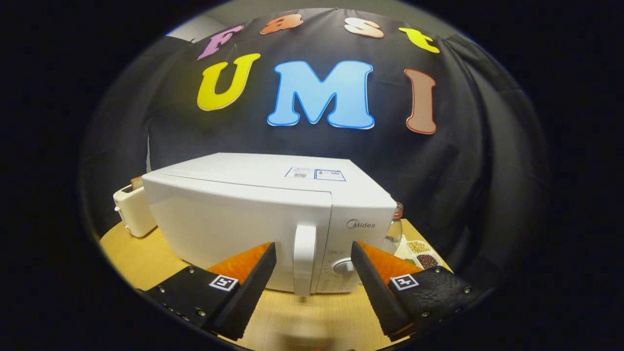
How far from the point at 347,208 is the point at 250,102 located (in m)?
0.571

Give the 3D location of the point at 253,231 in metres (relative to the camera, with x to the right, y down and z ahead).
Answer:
(-0.065, 0.060, 0.150)

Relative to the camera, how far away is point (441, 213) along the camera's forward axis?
49.8 centimetres

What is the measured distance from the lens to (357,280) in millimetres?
189

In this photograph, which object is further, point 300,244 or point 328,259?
point 328,259

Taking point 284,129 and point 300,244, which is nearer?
point 300,244

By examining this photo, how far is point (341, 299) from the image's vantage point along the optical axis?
0.217m

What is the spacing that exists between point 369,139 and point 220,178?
1.485ft

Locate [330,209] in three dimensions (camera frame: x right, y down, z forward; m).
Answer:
(0.013, 0.028, 0.141)

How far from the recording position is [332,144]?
50.1 cm

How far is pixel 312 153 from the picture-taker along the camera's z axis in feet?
1.697

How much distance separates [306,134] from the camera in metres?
0.501

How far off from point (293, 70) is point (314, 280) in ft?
2.192

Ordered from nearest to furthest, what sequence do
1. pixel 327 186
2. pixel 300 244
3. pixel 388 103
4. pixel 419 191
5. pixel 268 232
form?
pixel 300 244 < pixel 268 232 < pixel 327 186 < pixel 388 103 < pixel 419 191

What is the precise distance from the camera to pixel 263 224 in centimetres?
14.6

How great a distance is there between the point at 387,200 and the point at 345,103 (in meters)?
0.437

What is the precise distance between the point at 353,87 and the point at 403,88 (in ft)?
0.618

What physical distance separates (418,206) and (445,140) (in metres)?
0.320

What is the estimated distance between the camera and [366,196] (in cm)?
15.3

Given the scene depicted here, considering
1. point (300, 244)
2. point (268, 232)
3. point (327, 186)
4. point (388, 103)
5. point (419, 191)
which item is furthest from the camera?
point (419, 191)

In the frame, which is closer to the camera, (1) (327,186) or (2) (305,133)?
(1) (327,186)

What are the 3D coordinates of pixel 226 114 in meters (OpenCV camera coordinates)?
(-0.354, -0.303, 0.505)

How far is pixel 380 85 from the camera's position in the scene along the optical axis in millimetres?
417
